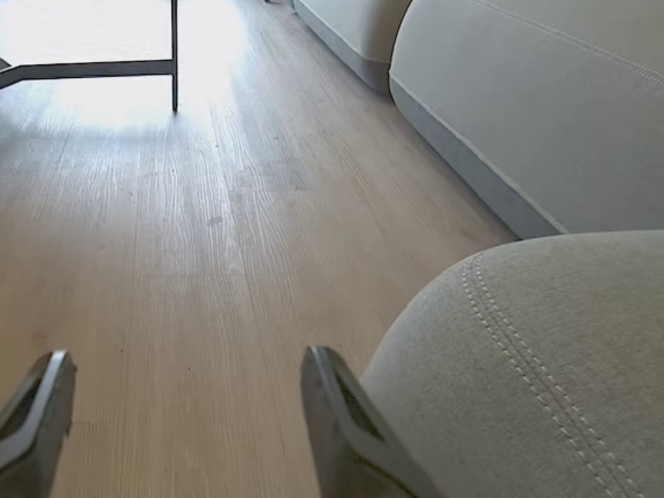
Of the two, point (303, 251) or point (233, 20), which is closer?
point (303, 251)

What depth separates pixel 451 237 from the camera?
1.04 meters

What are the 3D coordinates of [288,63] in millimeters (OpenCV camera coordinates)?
(-138, -581, 1833)

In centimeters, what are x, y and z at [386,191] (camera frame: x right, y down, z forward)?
(9.8, -10.9, 116.2)

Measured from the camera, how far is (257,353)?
0.74 meters

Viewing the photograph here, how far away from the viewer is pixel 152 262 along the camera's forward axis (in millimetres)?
877

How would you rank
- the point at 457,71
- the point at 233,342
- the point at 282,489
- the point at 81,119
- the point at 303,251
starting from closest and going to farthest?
the point at 282,489
the point at 233,342
the point at 303,251
the point at 457,71
the point at 81,119

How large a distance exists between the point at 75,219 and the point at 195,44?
3.961ft

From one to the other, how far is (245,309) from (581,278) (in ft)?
1.79

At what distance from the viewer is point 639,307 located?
0.994ft

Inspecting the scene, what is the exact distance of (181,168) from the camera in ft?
3.83

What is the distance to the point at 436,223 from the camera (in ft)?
3.54

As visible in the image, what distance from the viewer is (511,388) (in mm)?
287

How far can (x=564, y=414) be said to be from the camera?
0.865ft

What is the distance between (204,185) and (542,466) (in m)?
0.94

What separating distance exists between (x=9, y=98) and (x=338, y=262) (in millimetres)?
1088

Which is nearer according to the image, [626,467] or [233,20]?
[626,467]

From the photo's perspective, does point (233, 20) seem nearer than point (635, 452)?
No

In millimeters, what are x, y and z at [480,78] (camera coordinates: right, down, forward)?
(243, -289, 1073)

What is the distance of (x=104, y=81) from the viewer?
158.1 cm

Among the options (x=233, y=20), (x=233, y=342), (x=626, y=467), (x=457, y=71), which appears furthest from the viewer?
(x=233, y=20)

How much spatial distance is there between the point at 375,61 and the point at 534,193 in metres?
0.76

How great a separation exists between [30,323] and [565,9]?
0.93 m
